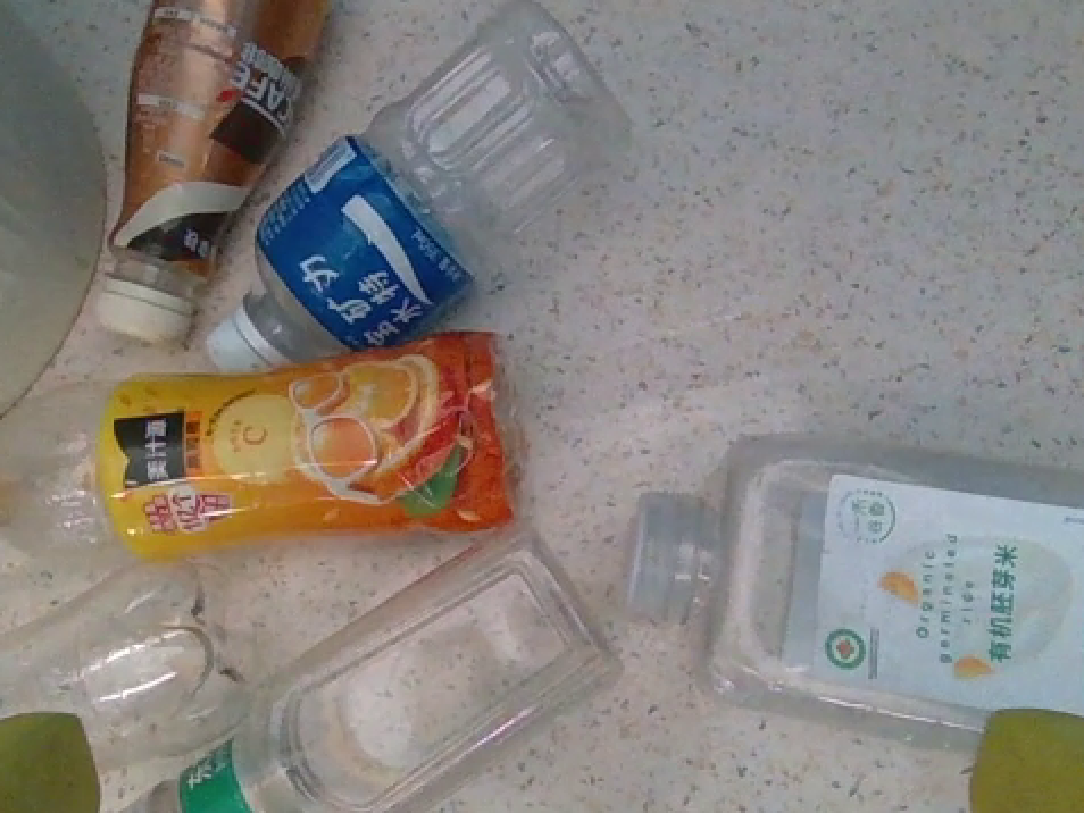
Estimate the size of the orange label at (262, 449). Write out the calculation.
Real size: about 12.1 cm
Edge pixels: (102, 464), (498, 429)
Size in pixels = sqrt((498 - 102)^2 + (464 - 429)^2) = 398 px
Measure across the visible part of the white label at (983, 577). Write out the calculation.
Real size: about 5.9 cm
Edge pixels: (965, 704), (995, 497)
Size in pixels = sqrt((995 - 965)^2 + (704 - 497)^2) = 209 px
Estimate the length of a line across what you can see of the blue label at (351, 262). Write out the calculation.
Real size: about 4.6 cm
Edge pixels: (304, 306), (410, 209)
Size in pixels = sqrt((410 - 304)^2 + (306 - 209)^2) = 144 px
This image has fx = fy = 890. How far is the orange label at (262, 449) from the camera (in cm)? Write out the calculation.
Distance = focal length * real size / size in pixels = 890 * 12.1 / 398 = 27.1 cm
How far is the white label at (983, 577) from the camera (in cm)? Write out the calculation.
Distance = focal length * real size / size in pixels = 890 * 5.9 / 209 = 25.1 cm
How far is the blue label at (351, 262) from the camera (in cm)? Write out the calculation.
Distance = focal length * real size / size in pixels = 890 * 4.6 / 144 = 28.4 cm
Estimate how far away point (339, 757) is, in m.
0.249
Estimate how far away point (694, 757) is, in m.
0.295
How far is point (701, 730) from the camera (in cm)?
29.7
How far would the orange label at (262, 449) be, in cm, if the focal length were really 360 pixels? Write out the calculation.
Distance = focal length * real size / size in pixels = 360 * 12.1 / 398 = 10.9 cm
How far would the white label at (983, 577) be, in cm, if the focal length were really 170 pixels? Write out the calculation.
Distance = focal length * real size / size in pixels = 170 * 5.9 / 209 = 4.8 cm
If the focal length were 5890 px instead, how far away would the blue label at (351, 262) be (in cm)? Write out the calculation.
Distance = focal length * real size / size in pixels = 5890 * 4.6 / 144 = 188.2 cm
